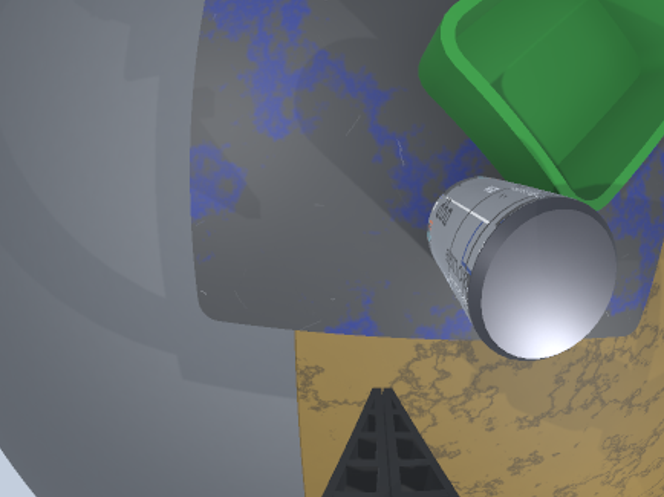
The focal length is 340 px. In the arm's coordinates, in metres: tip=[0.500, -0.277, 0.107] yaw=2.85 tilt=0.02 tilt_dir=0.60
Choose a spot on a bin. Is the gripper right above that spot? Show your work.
Bin: at (566, 71)
Spot straight below the gripper: (377, 305)
Offset right in the image ≈ 0.130 m
Offset up in the image ≈ 0.181 m
Image right, in the arm's axes = (cos(yaw), sin(yaw)) = (cos(2.85), sin(2.85)) = (-0.958, 0.287)
Image up, in the arm's axes = (-sin(yaw), cos(yaw)) = (-0.287, -0.958)
Move = offset right × image right + offset up × image up = 0.130 × (-0.958, 0.287) + 0.181 × (-0.287, -0.958) = (-0.176, -0.136) m
New position = tip + move = (0.500, -0.277) + (-0.176, -0.136) = (0.324, -0.413) m
Distance to move = √((-0.176)² + (-0.136)²) = 0.222 m
Lined up (within 0.02 m)? 0.222 ≥ 0.02, so no
